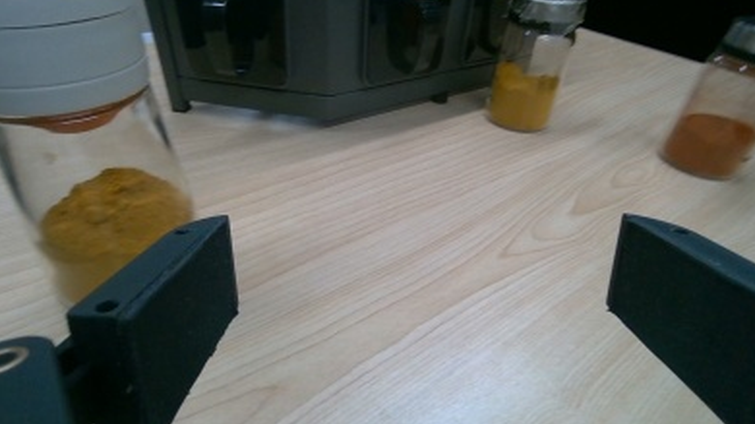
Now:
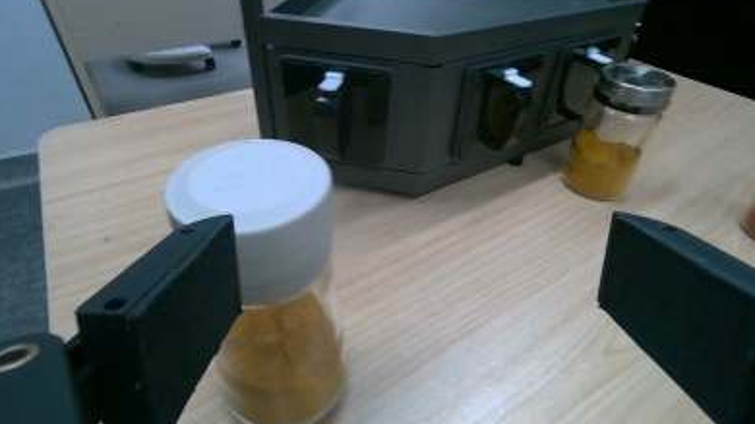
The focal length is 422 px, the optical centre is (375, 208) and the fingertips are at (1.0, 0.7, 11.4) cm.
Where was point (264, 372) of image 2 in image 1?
[82, 239]
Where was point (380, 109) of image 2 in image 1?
[272, 14]
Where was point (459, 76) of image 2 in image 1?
out of view
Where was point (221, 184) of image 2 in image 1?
out of view
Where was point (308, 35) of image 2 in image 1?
out of view
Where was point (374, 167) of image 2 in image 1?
[277, 89]
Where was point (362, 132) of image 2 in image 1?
[263, 50]
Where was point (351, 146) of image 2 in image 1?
[252, 68]
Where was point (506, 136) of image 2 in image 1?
[416, 54]
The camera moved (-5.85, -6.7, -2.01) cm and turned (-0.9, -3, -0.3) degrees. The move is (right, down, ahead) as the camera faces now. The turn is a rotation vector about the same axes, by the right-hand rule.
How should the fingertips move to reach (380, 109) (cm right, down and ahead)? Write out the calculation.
Same point in image 1: (272, 14)
Lens distortion: small
Without the rotation = (272, 14) rotated by (0.9, 3, 0.3) degrees = (295, 8)
Disparity in y = 8 - 109 = -101 px
Pixels from centre = 8 - 208 = -200 px
Depth = (focal length · move down - pixels from centre · move ahead) / disparity = (422 · (-6.7) - (-200) · (-2.01)) / (-101) = (-2827.4 - 402) / (-101) = -3229.4 / (-101) = 32.0 cm
Right of the camera = (x - centre x) · depth / focal length = (380 - 375) · 32.0 / 422 = 0.4 cm
Down from the camera = (y - centre y) · depth / focal length = (109 - 208) · 32.0 / 422 = -7.5 cm
Offset = (right, down, depth) - fingertips = (0.4, -7.5, 32.0) - (1.0, 0.7, 11.4) = (-0.6, -8.2, 20.6) cm
If I closed now, would that point be between the fingertips? no
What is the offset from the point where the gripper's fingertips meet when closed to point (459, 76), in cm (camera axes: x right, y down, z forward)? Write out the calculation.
Same point in image 1: out of view, so can't triangulate
Depth ≈ 31.3 cm
Right of the camera = (x - centre x) · depth / focal length = (459 - 375) · 31.3 / 422 = 6.2 cm
Down from the camera = (y - centre y) · depth / focal length = (76 - 208) · 31.3 / 422 = -9.8 cm
Offset = (right, down, depth) - fingertips = (6.2, -9.8, 31.3) - (1.0, 0.7, 11.4) = (5.2, -10.5, 19.9) cm
If I closed now, would that point be between the fingertips? no
